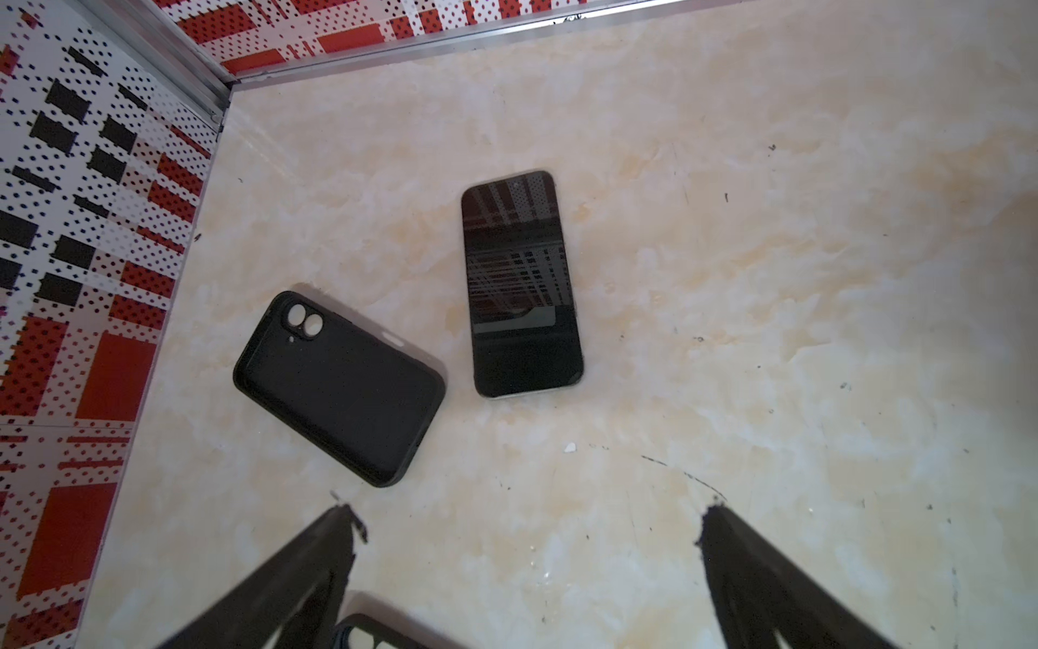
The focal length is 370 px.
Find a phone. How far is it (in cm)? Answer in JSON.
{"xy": [523, 287], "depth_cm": 24.2}
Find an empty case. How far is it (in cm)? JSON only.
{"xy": [336, 388], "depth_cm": 25.1}
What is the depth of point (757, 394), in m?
0.209
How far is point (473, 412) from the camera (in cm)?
23.3
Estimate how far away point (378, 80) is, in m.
0.333
